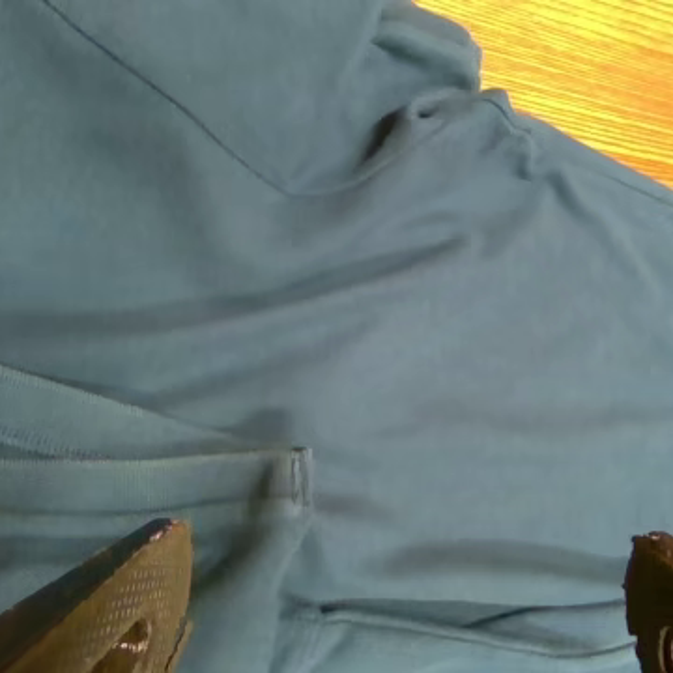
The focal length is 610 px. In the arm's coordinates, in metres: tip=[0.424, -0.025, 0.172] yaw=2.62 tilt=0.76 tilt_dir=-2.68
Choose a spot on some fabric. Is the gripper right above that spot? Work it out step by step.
Fabric: at (210, 245)
Going straight down, the gripper lands at: (208, 477)
Error right in the picture ≈ -0.005 m
Error up in the picture ≈ 0.099 m
Picture right, in the arm's axes = (cos(yaw), sin(yaw)) = (cos(2.62), sin(2.62)) = (-0.867, 0.498)
Picture up, in the arm's axes = (-sin(yaw), cos(yaw)) = (-0.498, -0.867)
Move = error right * picture right + error up * picture up = -0.005 * (-0.867, 0.498) + 0.099 * (-0.498, -0.867) = (-0.045, -0.088) m
Target = tip + move = (0.424, -0.025) + (-0.045, -0.088) = (0.379, -0.113) m
Length of the move = sqrt((-0.045)^2 + (-0.088)^2) = 0.099 m
Lined up (within 0.02 m)? 0.099 >= 0.02, so no
